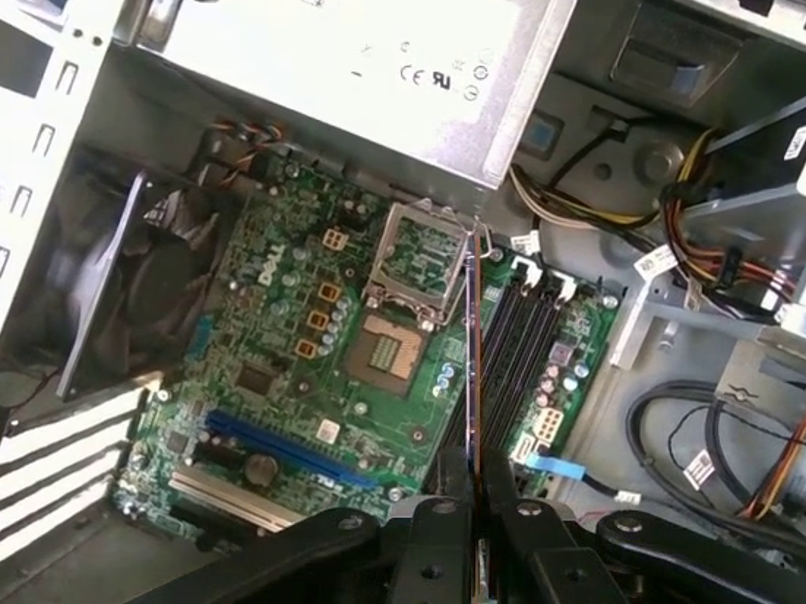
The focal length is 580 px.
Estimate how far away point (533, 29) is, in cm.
19.7
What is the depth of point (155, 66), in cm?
21.6
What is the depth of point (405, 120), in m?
0.20
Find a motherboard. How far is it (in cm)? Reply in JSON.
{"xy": [313, 395], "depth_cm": 35.1}
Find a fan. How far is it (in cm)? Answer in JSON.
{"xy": [129, 252], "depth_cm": 22.1}
